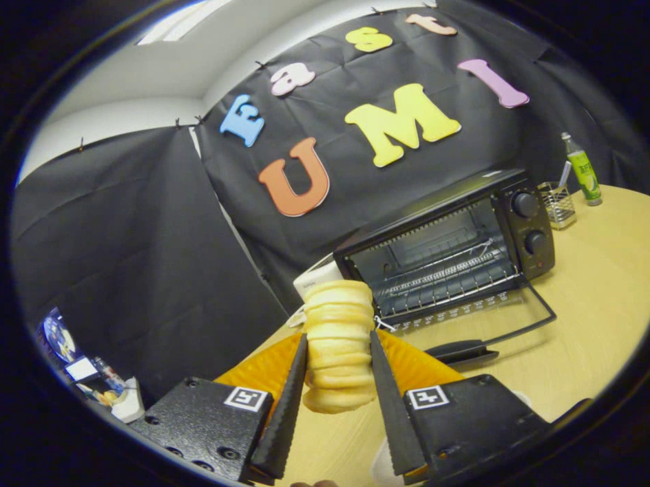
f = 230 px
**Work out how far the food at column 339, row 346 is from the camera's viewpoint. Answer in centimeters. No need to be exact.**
12cm.

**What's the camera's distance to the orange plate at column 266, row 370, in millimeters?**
The orange plate at column 266, row 370 sits about 90mm away.

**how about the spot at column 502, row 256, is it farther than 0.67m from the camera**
no

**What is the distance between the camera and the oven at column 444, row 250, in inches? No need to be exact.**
18in.

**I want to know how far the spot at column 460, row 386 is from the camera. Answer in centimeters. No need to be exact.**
I'd estimate 6cm.

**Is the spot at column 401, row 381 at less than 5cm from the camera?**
no

